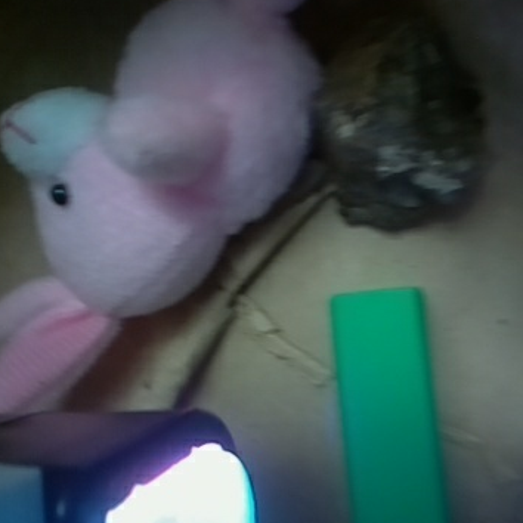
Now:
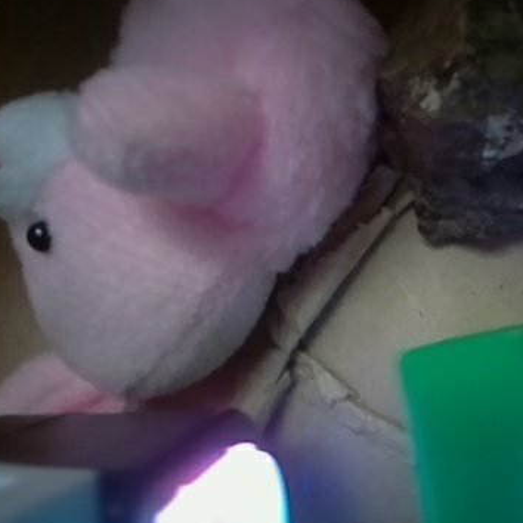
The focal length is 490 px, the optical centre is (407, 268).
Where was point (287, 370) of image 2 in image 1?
[229, 306]
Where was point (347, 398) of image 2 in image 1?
[274, 331]
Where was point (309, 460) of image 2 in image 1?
[241, 374]
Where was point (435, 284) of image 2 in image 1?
[347, 253]
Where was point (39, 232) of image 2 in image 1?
[60, 191]
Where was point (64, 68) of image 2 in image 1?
[57, 40]
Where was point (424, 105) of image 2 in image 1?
[340, 132]
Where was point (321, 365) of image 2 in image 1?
[255, 305]
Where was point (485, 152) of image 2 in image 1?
[381, 168]
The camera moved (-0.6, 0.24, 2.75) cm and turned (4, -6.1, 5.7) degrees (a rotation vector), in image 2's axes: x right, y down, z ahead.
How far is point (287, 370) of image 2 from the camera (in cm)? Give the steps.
Match in image 1: (229, 306)
Lens distortion: small
With the camera's turn undone = (229, 306) rotated by (-4, 6.1, -5.7) degrees = (291, 353)
Disparity in y = 353 - 370 = -17 px
Pixels from centre = 353 - 268 = 85 px
Depth = (focal length · move down - pixels from centre · move ahead) / disparity = (490 · 0.24 - 85 · 2.75) / (-17) = (117.6 - 233.75) / (-17) = -116.15 / (-17) = 6.8 cm
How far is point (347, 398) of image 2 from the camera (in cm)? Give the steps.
Match in image 1: (274, 331)
Lens distortion: small
With the camera's turn undone = (274, 331) rotated by (-4, 6.1, -5.7) degrees = (336, 375)
Disparity in y = 375 - 398 = -23 px
Pixels from centre = 375 - 268 = 107 px
Depth = (focal length · move down - pixels from centre · move ahead) / disparity = (490 · 0.24 - 107 · 2.75) / (-23) = (117.6 - 294.25) / (-23) = -176.65 / (-23) = 7.7 cm
